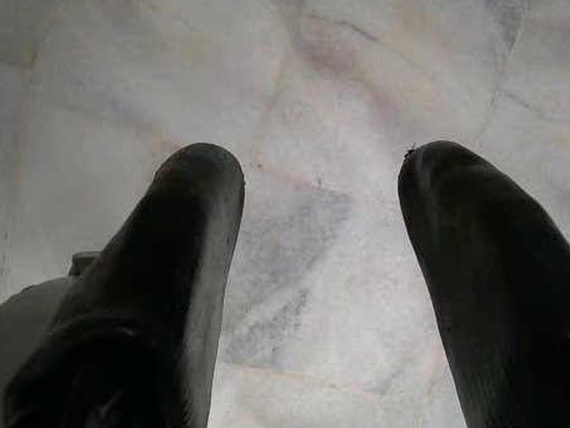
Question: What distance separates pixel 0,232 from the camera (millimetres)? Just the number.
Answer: 612

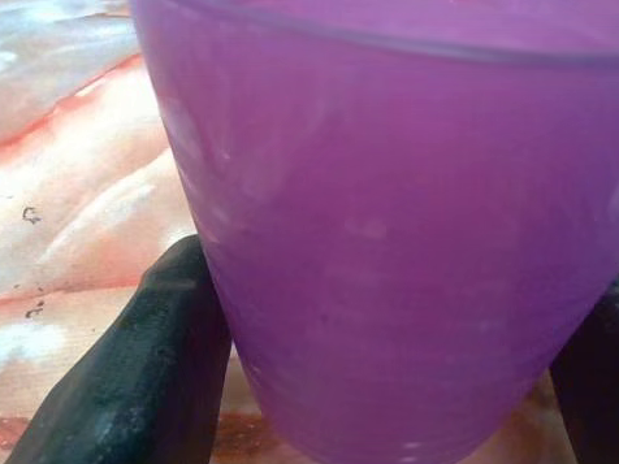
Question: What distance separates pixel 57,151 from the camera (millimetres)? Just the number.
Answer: 172

